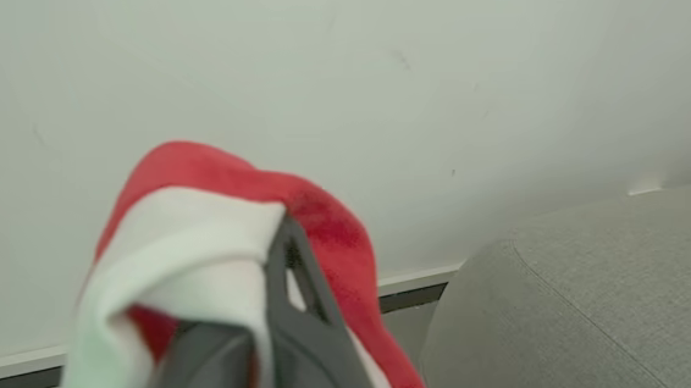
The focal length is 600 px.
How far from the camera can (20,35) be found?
526mm

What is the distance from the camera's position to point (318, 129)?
0.756m

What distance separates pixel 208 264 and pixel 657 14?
1.001 meters

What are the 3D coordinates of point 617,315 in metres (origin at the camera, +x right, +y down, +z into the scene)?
(0.235, 0.107, 0.566)

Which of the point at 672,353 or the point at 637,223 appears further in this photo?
the point at 637,223

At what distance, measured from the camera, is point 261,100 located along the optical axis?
0.693 metres

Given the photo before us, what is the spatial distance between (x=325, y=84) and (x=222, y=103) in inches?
5.13

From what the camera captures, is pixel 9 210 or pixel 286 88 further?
pixel 286 88

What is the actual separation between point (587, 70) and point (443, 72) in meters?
0.257

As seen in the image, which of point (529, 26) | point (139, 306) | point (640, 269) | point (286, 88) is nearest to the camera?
point (139, 306)

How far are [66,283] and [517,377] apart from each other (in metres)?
0.516

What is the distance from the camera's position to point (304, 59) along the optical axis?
0.693 meters

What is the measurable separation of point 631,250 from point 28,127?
0.616 metres

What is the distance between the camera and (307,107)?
72.9cm

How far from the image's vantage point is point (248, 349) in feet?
0.297

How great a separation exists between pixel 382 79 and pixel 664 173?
67.8 centimetres

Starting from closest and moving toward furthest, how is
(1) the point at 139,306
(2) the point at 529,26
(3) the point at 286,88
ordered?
(1) the point at 139,306 < (3) the point at 286,88 < (2) the point at 529,26

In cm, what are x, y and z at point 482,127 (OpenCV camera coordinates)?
(19.2, -9.6, 89.3)

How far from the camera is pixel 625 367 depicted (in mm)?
539

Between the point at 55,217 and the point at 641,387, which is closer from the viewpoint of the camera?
the point at 641,387

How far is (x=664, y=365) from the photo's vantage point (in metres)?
0.528

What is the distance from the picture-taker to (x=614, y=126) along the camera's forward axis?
1033mm

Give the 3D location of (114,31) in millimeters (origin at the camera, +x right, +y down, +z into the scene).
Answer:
(-231, -165, 567)
